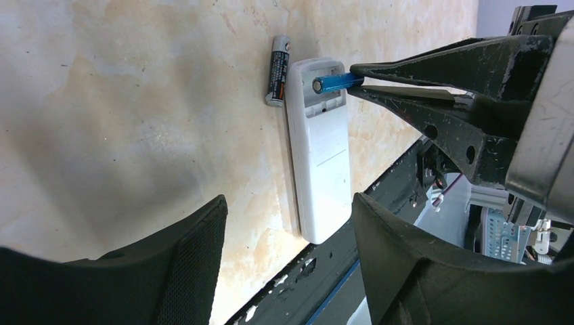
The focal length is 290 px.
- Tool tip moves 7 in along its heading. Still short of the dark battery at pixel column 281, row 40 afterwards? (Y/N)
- N
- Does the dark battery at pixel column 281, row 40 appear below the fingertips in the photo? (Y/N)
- N.
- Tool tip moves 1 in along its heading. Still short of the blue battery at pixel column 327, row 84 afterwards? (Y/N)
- Y
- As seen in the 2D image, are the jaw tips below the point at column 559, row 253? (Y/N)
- N.
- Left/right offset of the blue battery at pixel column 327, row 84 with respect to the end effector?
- Something like 22 mm right.
